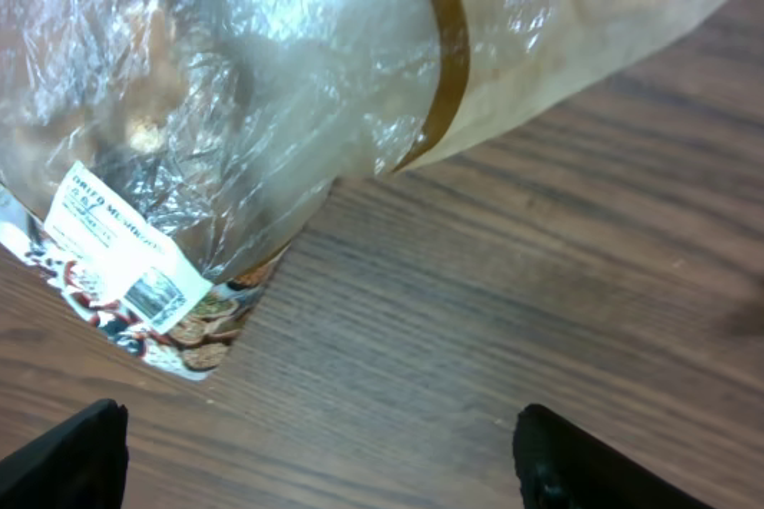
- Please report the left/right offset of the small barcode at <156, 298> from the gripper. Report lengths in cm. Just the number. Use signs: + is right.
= -5.2
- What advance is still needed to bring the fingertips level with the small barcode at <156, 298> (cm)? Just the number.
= 4.7
